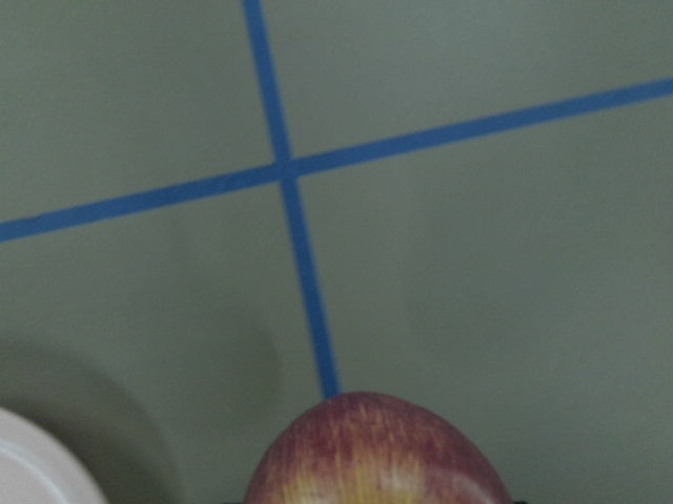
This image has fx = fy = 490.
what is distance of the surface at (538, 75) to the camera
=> It's 0.278 m away.
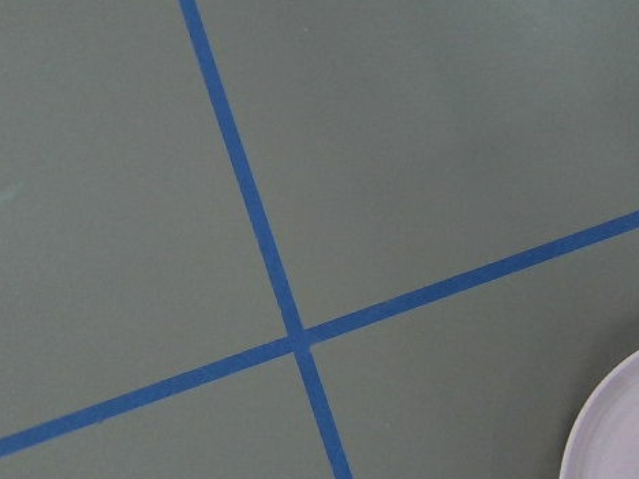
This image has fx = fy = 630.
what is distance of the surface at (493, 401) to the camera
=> It's 0.372 m away.
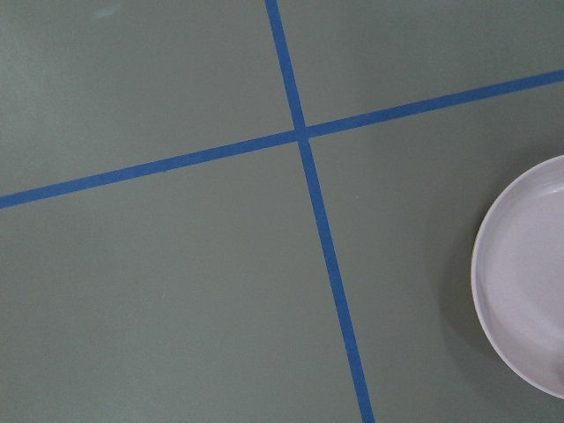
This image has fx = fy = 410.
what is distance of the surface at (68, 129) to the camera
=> It's 0.352 m away.
